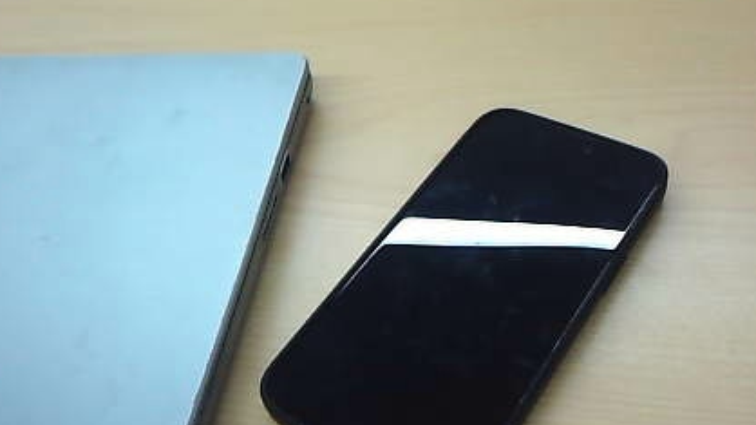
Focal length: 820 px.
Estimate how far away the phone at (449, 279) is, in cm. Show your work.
True size ≈ 8.1 cm
Endpoints: (380, 234), (565, 354)
Apparent size = √((565 - 380)² + (354 - 234)²) = 221 px
Depth = focal length · true size / apparent size = 820 · 8.1 / 221 = 30.1 cm
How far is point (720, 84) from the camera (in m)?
0.356
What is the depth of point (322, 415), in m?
0.262
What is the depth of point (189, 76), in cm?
38.0
